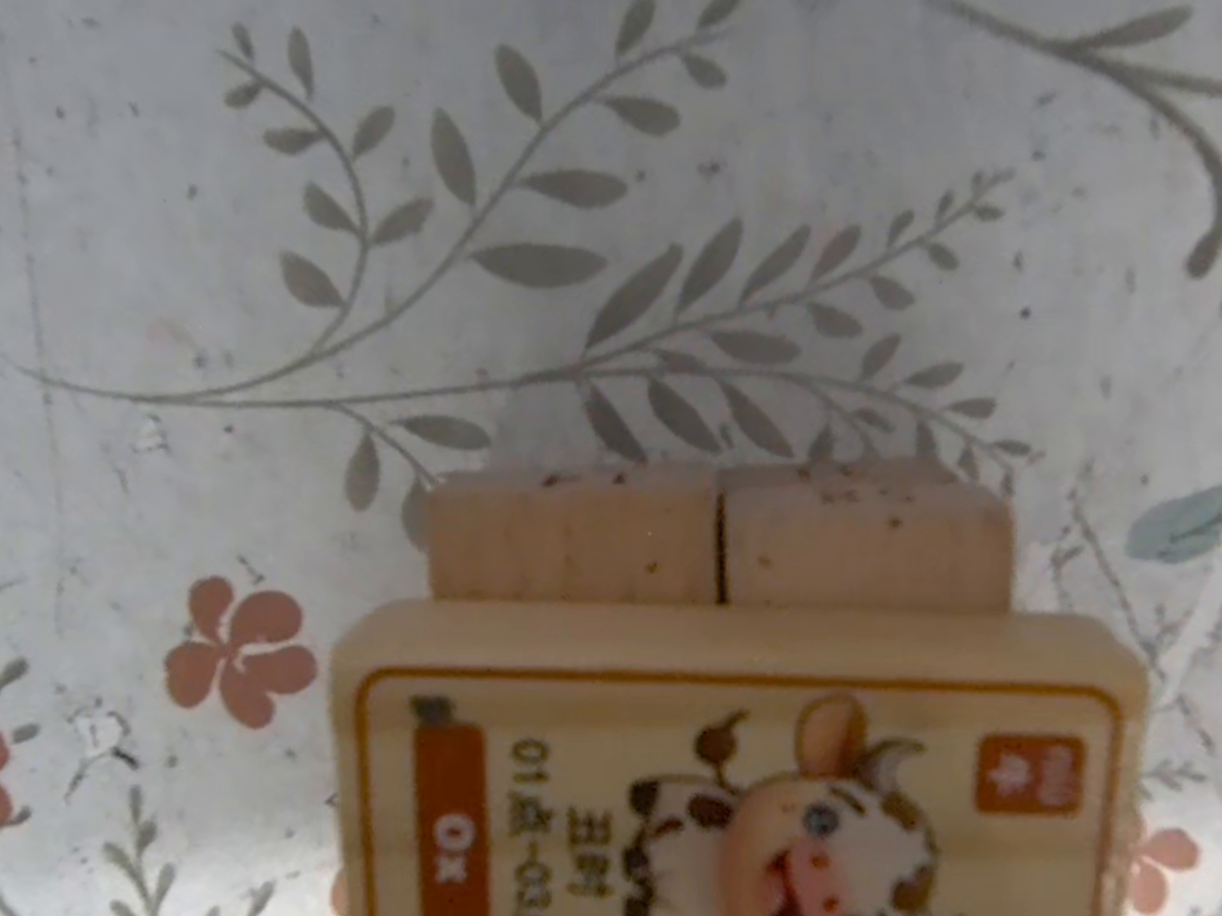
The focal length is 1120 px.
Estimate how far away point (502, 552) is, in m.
0.092
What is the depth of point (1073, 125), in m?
0.113
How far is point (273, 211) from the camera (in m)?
0.115
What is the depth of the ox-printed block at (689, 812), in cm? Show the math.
Actual size ≈ 5.8 cm
Edge pixels: (340, 806), (1123, 821)
Size in the image = √((1123 − 340)² + (821 − 806)²) = 783 px
Distance from the camera = focal length × actual size / size in the image = 1120 × 5.8 / 783 = 8.3 cm
